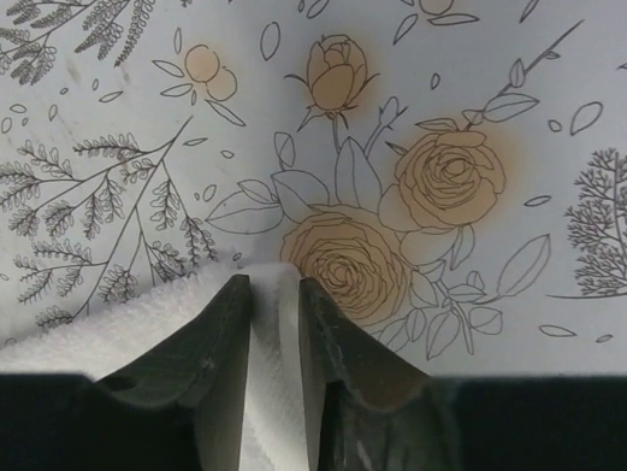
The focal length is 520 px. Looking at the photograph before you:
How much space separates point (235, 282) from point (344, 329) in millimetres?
43

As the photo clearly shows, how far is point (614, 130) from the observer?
0.124 metres

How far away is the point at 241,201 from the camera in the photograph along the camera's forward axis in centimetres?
15.6

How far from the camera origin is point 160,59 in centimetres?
14.6

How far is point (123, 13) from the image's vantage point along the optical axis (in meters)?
0.144

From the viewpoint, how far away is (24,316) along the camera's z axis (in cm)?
20.1

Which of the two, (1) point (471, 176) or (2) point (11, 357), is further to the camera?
(2) point (11, 357)

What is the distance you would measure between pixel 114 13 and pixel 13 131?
59mm

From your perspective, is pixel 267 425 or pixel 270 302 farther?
pixel 267 425

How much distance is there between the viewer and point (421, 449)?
0.116 ft

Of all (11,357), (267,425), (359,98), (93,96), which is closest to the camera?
(359,98)

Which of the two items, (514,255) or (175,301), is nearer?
(514,255)

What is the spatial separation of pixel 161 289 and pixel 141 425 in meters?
0.138

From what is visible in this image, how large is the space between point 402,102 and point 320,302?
0.055 m

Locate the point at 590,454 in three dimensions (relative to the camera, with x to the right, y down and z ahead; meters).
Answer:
(0.016, 0.013, 0.032)

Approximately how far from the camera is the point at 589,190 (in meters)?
0.130

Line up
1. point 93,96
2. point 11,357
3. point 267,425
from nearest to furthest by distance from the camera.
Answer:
point 93,96
point 267,425
point 11,357

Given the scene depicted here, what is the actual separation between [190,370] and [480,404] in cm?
5.5

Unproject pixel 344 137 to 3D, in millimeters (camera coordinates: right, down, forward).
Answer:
(8, -26, 141)

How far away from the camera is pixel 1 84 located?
164 millimetres

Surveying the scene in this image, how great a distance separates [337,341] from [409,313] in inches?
2.57

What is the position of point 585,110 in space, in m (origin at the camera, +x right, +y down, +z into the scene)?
(0.062, -0.029, 0.124)

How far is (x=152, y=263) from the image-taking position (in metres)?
0.174
